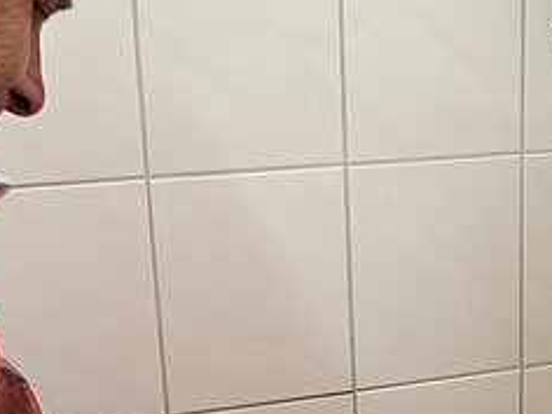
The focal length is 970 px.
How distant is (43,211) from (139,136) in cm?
14

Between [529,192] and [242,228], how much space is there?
0.40m

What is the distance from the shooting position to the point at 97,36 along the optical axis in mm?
1200

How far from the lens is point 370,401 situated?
133cm

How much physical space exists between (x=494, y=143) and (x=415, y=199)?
13cm

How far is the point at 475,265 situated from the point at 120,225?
1.55ft

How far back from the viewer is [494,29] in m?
1.27

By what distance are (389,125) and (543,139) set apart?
0.22 meters

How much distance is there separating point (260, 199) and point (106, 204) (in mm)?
186

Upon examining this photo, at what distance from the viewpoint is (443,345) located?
1.34 metres

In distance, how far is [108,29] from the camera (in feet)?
3.94

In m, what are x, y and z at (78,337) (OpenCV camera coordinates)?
(-0.24, 0.16, 1.25)

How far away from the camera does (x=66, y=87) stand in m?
1.20

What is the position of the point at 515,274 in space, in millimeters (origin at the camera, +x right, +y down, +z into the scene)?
(336, 94, 1336)

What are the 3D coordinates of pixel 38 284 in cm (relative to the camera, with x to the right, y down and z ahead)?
(-28, 10, 123)

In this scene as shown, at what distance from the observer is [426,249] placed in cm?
131

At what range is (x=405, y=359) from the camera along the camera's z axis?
4.37 feet

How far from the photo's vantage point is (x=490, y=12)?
1271 millimetres
